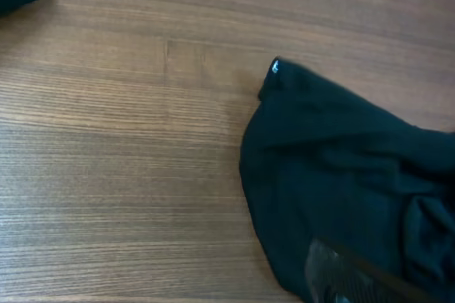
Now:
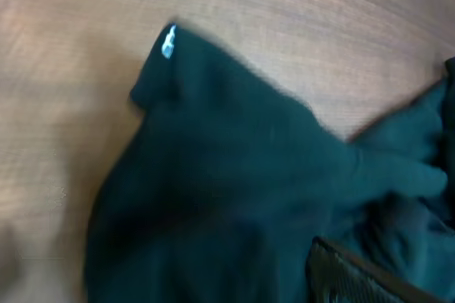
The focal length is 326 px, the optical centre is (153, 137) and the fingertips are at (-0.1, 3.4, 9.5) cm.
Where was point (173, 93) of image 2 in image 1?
[279, 87]
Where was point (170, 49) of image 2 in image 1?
[276, 70]
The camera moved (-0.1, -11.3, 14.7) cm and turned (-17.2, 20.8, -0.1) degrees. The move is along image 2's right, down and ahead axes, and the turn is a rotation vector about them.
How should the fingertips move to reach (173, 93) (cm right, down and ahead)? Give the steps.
In image 1: (279, 87)
Lens distortion: small
Corrected for the turn = (279, 87) rotated by (17.2, -20.8, 0.1) degrees = (160, -14)
Disparity in y = -14 - 93 = -107 px
Pixels from centre = -14 - 137 = -151 px
Depth = (focal length * move down - pixels from centre * move ahead) / disparity = (326 * (-11.3) - (-151) * 14.7) / (-107) = (-3683.8 - (-2219.7)) / (-107) = -1464.1 / (-107) = 13.7 cm
Right of the camera = (x - centre x) * depth / focal length = (173 - 153) * 13.7 / 326 = 0.8 cm
Down from the camera = (y - centre y) * depth / focal length = (93 - 137) * 13.7 / 326 = -1.8 cm
From the fingertips = (right, down, depth) - fingertips = (0.8, -1.8, 13.7) - (-0.1, 3.4, 9.5) = (0.9, -5.2, 4.2) cm
Is that point where the fingertips would close? no
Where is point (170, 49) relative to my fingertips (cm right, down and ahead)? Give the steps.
In image 1: (276, 70)
Lens distortion: small
Corrected for the turn = (276, 70) rotated by (17.2, -20.8, 0.1) degrees = (158, -34)
Disparity in y = -34 - 49 = -83 px
Pixels from centre = -34 - 137 = -171 px
Depth = (focal length * move down - pixels from centre * move ahead) / disparity = (326 * (-11.3) - (-171) * 14.7) / (-83) = (-3683.8 - (-2513.7)) / (-83) = -1170.1 / (-83) = 14.1 cm
Right of the camera = (x - centre x) * depth / focal length = (170 - 153) * 14.1 / 326 = 0.7 cm
Down from the camera = (y - centre y) * depth / focal length = (49 - 137) * 14.1 / 326 = -3.8 cm
From the fingertips = (right, down, depth) - fingertips = (0.7, -3.8, 14.1) - (-0.1, 3.4, 9.5) = (0.8, -7.2, 4.6) cm
Is that point where the fingertips would close? no
